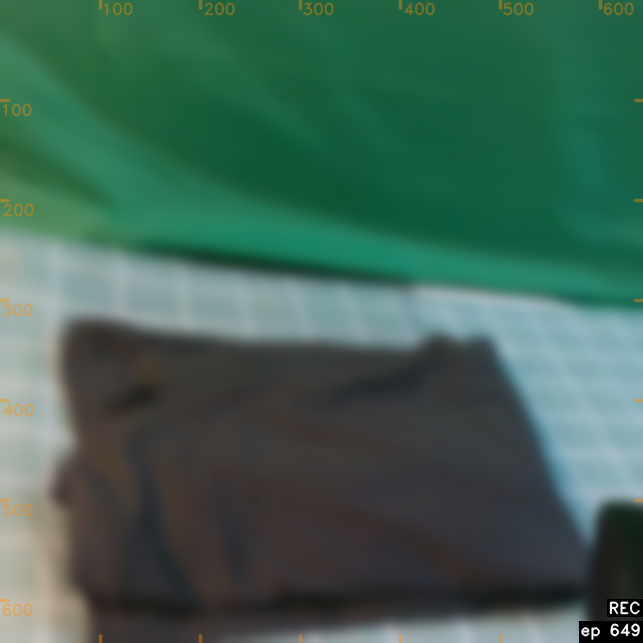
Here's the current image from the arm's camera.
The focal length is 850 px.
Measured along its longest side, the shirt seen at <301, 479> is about 33.0 cm.
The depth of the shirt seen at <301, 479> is 50.8 cm.
